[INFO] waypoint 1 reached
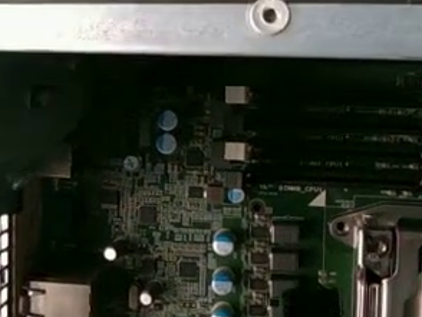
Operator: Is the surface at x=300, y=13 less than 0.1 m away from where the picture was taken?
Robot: Yes.
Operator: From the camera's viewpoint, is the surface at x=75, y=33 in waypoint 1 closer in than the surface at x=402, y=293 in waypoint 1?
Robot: Yes.
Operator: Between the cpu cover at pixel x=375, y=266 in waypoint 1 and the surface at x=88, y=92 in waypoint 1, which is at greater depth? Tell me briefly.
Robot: The cpu cover at pixel x=375, y=266 in waypoint 1 is more distant.
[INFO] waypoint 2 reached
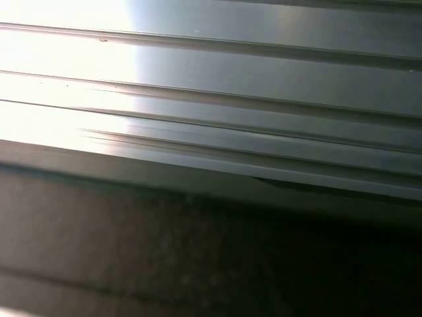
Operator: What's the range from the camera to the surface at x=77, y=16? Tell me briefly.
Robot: 0.199 m, roughly.
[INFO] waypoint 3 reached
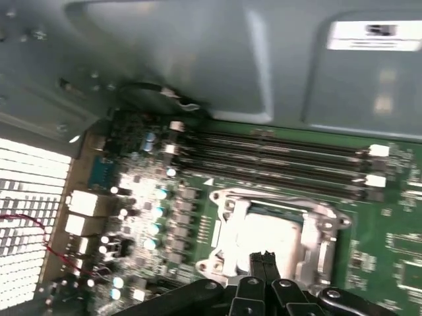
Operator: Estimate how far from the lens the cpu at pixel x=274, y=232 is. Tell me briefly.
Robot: Estimated at 0.186 m.
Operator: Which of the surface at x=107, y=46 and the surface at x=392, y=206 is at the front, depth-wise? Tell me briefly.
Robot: The surface at x=107, y=46 is the nearer one.
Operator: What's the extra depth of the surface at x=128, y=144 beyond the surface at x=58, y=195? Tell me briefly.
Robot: 0.038 m farther.
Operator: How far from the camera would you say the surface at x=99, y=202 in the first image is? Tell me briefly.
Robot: 0.228 m, roughly.
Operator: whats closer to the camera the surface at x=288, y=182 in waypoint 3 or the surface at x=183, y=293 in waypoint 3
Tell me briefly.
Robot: That would be the surface at x=183, y=293 in waypoint 3.
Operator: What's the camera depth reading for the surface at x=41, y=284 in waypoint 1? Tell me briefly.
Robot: Around 0.203 m.
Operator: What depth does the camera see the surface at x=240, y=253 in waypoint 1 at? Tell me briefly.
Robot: Approximately 0.227 m.
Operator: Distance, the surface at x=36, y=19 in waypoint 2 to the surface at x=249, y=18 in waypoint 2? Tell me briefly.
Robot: I get 0.165 m.
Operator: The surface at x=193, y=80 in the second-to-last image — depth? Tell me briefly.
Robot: I'd estimate 0.190 m.
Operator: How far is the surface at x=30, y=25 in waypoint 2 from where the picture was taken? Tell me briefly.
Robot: It's about 0.205 m away.
